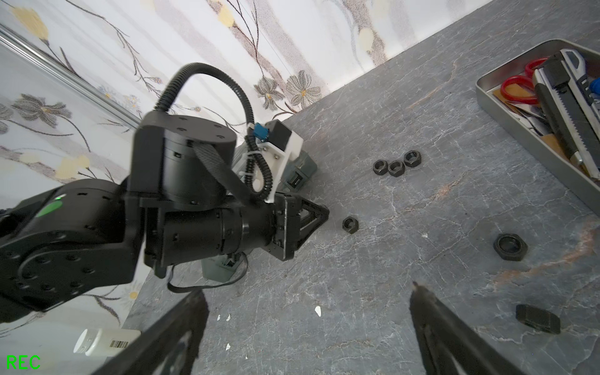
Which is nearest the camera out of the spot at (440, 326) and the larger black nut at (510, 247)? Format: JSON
{"estimate": "spot at (440, 326)"}

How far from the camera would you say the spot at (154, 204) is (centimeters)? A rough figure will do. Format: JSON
{"estimate_cm": 17}

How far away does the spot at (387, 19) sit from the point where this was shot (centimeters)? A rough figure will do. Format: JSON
{"estimate_cm": 46}

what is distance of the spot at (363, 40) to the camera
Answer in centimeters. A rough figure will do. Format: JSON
{"estimate_cm": 50}

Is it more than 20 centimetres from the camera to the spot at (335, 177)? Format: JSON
{"estimate": true}

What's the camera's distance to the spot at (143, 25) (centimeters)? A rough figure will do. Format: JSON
{"estimate_cm": 55}

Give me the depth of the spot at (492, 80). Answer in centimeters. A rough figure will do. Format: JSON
{"estimate_cm": 28}

